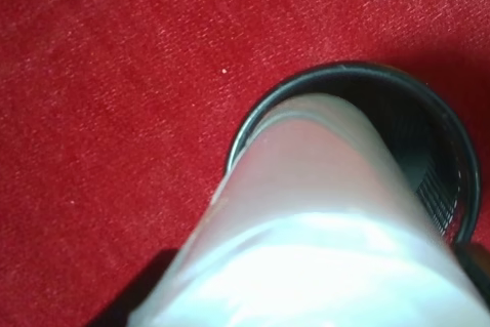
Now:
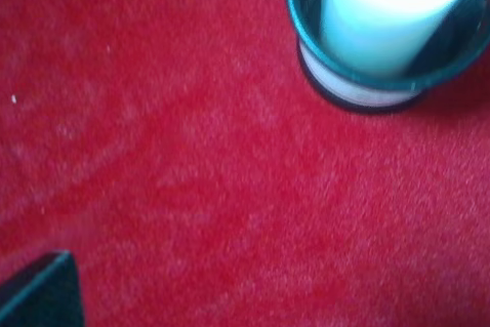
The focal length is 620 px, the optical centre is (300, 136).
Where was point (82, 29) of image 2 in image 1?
[40, 186]
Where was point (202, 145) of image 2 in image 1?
hidden
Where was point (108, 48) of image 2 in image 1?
[72, 201]
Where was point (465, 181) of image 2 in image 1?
hidden
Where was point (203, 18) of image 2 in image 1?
[163, 151]
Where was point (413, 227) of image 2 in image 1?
out of view
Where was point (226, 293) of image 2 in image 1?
out of view
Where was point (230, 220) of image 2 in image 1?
out of view
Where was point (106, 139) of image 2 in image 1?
[96, 293]
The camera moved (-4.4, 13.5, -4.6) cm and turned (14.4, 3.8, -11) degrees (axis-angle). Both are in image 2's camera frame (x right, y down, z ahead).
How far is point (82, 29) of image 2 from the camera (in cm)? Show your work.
In image 1: (40, 186)
Lens distortion: small
With the camera's turn undone = (40, 186) rotated by (-14.4, -3.8, 11) degrees = (-43, 293)
Parallax in y = 293 - 29 = 264 px
Pixels from centre = 293 - 136 = 157 px
Depth = (focal length * move down - pixels from centre * move ahead) / parallax = (620 * 13.5 - 157 * (-4.6)) / 264 = (8370 - (-722.2)) / 264 = 9092.2 / 264 = 34.4 cm
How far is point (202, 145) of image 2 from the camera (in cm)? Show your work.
In image 1: hidden, so can't triangulate
Depth ≈ 33.9 cm
